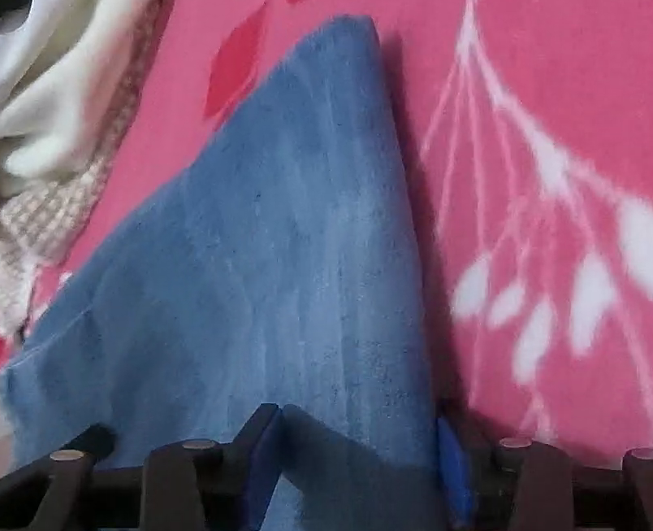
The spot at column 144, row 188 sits 369 mm from the camera.
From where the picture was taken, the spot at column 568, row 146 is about 133 mm away.
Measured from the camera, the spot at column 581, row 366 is 125 mm away.
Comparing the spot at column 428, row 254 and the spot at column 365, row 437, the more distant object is the spot at column 428, row 254.
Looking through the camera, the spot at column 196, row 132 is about 310 mm away.
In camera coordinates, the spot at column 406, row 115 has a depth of 180 mm.
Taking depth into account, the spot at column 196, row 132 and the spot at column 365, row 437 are 220 mm apart.
